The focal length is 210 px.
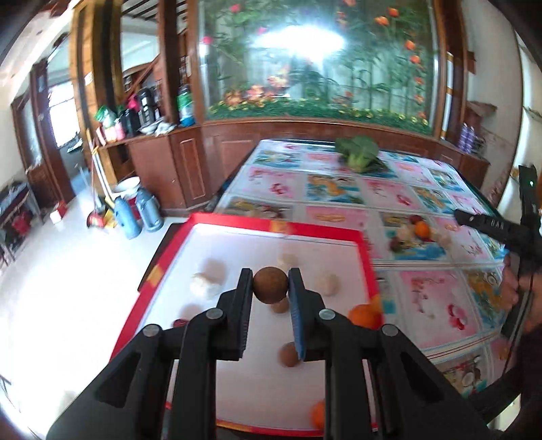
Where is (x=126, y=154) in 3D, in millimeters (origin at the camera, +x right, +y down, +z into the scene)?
(-1386, -664, 1603)

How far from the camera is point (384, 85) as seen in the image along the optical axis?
1046 millimetres

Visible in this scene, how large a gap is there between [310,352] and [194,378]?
0.039m

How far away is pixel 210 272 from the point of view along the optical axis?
0.253 m

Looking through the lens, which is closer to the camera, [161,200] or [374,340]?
[374,340]

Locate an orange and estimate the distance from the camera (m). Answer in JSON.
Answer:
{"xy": [422, 229], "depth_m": 0.292}

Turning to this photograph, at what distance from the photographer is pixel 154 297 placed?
0.214 m

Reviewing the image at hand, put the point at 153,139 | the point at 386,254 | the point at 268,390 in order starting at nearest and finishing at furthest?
the point at 268,390, the point at 386,254, the point at 153,139

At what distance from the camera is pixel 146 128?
1.178 m

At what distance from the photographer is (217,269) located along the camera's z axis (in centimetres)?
25.7

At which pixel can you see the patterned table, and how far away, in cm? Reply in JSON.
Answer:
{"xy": [338, 189], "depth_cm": 43.7}

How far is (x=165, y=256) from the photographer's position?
0.244 m

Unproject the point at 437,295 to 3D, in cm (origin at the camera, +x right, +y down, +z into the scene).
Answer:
(23.9, 10.3, 20.8)

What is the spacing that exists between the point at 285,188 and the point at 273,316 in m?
0.295

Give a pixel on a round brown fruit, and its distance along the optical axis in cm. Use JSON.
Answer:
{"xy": [270, 284], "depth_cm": 10.7}

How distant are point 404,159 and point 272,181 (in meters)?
0.493

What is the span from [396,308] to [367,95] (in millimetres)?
1435

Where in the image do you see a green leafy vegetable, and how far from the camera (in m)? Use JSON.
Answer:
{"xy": [358, 154], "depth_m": 0.480}

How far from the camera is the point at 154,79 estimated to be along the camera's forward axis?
48.62 inches

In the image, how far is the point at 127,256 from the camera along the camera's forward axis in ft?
4.234

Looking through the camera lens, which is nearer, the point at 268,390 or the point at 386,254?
the point at 268,390
